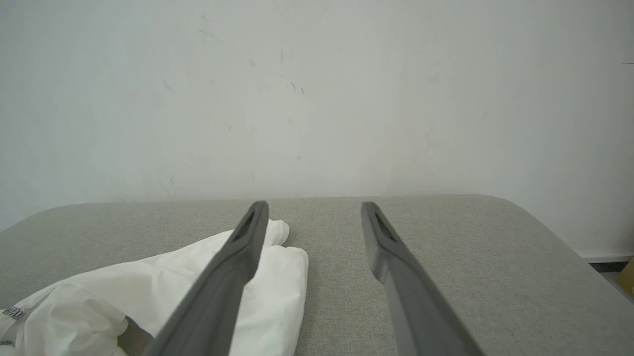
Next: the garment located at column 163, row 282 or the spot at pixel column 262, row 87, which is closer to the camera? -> The garment located at column 163, row 282.
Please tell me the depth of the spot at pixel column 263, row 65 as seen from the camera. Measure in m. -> 0.492 m.
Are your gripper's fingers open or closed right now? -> They are open, with a gap between them.
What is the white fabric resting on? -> It is lying on a grey, cloth-like surface.
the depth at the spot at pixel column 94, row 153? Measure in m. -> 0.641 m.
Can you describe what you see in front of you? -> I see my two dark gripper fingers over a grey surface with a piece of white fabric on the left, and a pale, scuffed wall behind.
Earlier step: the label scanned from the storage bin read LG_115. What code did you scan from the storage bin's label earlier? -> The code on the storage bin's label was LG_115.
